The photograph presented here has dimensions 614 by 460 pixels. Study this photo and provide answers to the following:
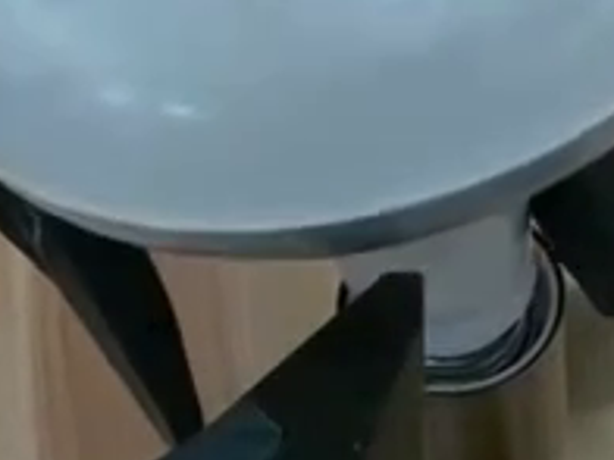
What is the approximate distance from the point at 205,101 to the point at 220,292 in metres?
0.189

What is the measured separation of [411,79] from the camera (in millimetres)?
96

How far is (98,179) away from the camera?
101 millimetres

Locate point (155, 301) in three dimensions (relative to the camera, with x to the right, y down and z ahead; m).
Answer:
(-0.019, 0.009, 0.135)

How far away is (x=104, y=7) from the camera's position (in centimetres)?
10.6

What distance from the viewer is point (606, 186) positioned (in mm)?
143

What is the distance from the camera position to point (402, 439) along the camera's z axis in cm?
8.3

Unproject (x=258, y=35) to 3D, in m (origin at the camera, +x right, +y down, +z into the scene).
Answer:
(-0.005, -0.019, 0.100)

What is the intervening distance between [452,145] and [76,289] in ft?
0.208

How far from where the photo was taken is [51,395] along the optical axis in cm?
27.7

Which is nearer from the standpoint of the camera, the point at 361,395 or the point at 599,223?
the point at 361,395

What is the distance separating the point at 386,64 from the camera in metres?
0.097

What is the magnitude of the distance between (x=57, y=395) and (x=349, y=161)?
0.199m

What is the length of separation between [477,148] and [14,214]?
0.095m

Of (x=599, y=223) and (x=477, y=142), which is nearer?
(x=477, y=142)

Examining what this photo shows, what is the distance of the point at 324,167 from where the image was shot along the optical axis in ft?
0.314

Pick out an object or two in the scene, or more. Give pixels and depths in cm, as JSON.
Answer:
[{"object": "dome", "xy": [186, 233], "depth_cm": 9.8}]
